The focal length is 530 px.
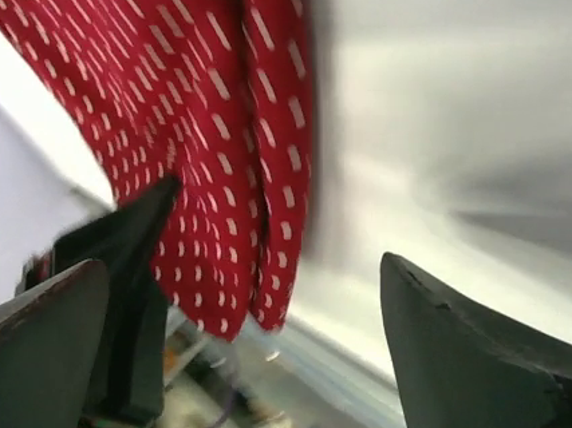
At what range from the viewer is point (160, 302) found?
27.7cm

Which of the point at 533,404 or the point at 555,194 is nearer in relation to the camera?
the point at 533,404

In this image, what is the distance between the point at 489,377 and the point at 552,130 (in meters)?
0.054

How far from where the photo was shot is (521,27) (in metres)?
0.095

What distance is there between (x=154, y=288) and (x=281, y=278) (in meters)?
0.089

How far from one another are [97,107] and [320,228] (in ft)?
0.421

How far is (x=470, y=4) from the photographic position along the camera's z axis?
99 mm

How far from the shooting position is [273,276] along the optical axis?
0.708ft

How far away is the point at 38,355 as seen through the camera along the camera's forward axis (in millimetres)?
101

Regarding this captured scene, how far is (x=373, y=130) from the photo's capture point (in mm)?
150

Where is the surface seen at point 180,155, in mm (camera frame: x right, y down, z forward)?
(-49, -27, 243)

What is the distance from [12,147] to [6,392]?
0.772 metres

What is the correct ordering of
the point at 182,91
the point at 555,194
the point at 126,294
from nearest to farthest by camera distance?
the point at 555,194
the point at 182,91
the point at 126,294

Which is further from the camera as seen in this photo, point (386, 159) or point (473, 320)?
point (386, 159)

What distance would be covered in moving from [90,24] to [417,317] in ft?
0.555

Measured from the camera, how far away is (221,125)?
169mm

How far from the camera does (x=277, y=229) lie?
194 mm

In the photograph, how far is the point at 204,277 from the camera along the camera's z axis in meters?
0.249

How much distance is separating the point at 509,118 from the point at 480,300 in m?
0.084

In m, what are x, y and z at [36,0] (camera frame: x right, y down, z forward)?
(-0.109, -0.094, 0.224)

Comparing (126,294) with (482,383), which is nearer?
(482,383)

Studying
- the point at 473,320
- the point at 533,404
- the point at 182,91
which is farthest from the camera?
the point at 182,91

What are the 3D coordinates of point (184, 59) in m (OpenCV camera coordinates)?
(-0.034, -0.052, 0.173)
